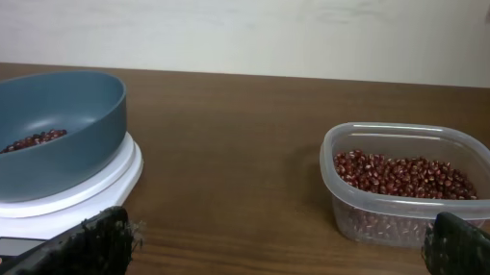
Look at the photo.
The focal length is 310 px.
Q: What's the sideways correction so the jaws line up with the bowl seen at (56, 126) (mm)? No need to be exact. Return JSON. Use signs: + is right.
A: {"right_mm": -270}
Q: How far forward, along the gripper's axis, is the bowl from the tips of the jaws (mm)? No need to be exact. Return JSON.
A: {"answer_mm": 252}
